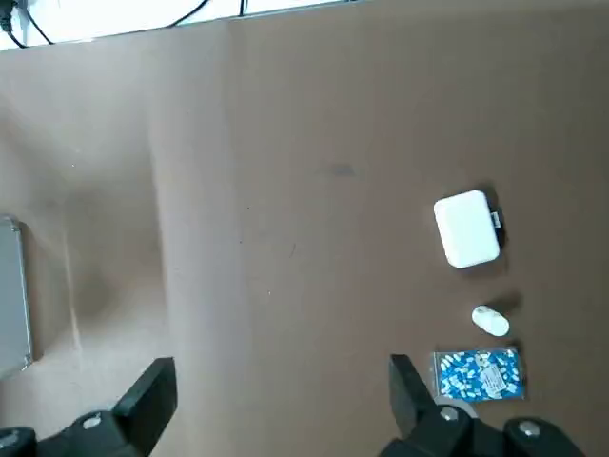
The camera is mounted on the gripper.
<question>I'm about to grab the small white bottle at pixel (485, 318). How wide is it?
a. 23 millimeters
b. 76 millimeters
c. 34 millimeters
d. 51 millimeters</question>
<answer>c</answer>
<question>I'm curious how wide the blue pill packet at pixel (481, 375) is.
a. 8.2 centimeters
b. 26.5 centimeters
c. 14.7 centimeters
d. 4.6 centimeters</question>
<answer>a</answer>
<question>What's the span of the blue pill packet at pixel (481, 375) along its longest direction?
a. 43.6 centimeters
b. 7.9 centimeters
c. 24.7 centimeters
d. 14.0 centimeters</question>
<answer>d</answer>
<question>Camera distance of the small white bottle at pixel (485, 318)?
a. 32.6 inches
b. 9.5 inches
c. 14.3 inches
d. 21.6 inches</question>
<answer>d</answer>
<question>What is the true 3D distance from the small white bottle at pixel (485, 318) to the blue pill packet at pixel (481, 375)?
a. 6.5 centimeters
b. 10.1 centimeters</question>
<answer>b</answer>
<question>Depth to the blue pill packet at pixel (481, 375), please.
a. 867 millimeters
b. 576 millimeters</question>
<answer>b</answer>
